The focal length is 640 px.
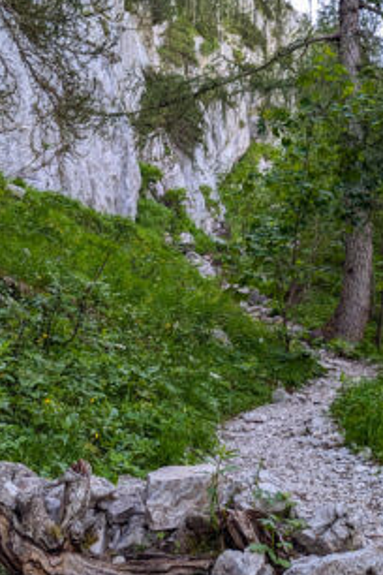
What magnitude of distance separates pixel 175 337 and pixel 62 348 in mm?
2292

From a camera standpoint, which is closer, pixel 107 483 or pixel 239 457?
pixel 107 483

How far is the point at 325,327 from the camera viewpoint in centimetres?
1127

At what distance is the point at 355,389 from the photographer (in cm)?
671

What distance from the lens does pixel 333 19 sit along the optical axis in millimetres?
11131

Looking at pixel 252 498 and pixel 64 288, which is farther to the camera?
pixel 64 288

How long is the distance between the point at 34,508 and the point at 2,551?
0.25 metres

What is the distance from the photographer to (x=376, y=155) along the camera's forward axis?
8.25 meters

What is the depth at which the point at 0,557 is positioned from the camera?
3.01 meters

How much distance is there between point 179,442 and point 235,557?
6.86 ft

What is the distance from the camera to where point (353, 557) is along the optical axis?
2.82m

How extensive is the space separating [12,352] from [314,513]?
302 centimetres

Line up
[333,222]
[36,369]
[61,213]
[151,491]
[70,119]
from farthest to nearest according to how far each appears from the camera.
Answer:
[61,213] > [333,222] > [70,119] > [36,369] > [151,491]

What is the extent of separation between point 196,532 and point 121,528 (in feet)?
1.34

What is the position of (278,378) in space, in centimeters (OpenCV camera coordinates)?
(107, 114, 794)

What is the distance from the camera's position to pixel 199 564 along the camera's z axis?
9.46 ft

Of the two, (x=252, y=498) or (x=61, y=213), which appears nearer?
(x=252, y=498)

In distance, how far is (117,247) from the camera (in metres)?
11.3

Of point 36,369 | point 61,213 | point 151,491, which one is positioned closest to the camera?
point 151,491

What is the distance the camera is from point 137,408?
5.39 meters

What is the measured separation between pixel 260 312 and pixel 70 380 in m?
6.98

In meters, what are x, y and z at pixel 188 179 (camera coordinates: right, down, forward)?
(-0.11, -3.41, 20.69)

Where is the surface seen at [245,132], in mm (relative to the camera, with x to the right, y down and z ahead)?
(2250, -6552, 27816)
